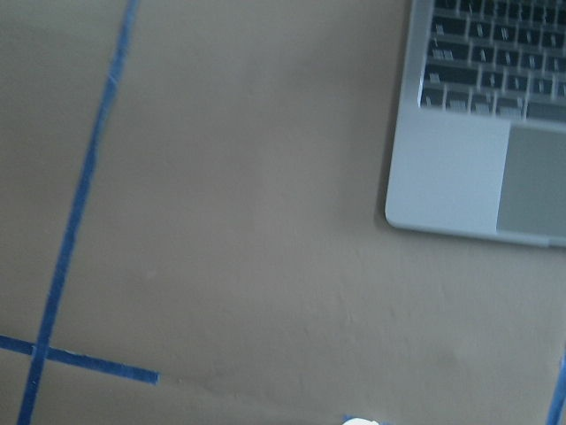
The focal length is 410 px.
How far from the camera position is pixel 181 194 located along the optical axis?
31.4cm

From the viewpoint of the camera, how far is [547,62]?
0.312 metres

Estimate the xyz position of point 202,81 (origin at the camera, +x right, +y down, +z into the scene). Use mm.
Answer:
(-61, -101, 314)

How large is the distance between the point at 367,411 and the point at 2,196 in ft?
1.064

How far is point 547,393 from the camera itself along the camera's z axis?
31.7cm

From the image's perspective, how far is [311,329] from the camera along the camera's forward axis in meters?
0.315

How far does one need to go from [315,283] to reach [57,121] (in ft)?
0.761

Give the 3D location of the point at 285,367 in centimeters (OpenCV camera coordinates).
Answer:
(0.1, 11.6, 31.5)

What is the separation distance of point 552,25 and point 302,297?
282 mm

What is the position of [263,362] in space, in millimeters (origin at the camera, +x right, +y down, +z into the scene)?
(-16, 113, 315)

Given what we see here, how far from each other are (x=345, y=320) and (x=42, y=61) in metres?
0.305

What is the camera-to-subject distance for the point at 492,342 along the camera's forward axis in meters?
0.317

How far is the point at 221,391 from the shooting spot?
0.315 m

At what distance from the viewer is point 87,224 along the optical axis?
0.313m

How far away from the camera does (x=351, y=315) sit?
1.035ft

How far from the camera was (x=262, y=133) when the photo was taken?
315mm

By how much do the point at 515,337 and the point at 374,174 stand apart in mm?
166

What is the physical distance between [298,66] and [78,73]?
16.8 centimetres
